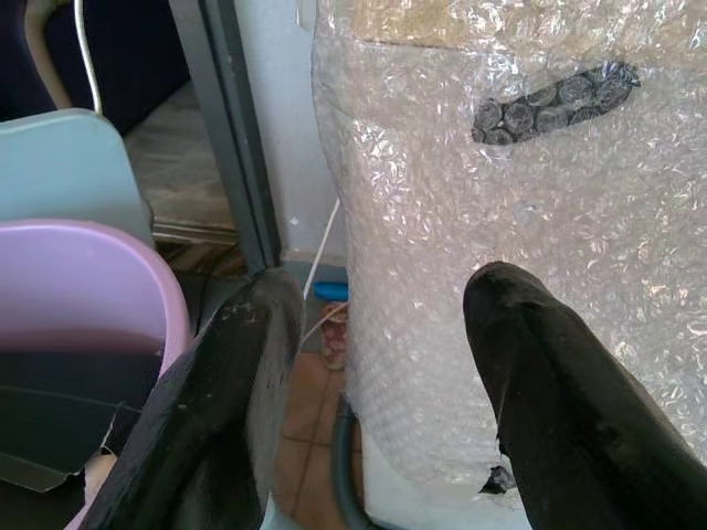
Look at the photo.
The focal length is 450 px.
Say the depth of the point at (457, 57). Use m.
0.164 m
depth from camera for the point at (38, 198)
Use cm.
43.0 cm
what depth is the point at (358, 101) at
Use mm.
195 mm
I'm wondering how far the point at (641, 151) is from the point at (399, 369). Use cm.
17.5 cm
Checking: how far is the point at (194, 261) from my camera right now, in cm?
111.3 cm
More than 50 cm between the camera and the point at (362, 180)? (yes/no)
No
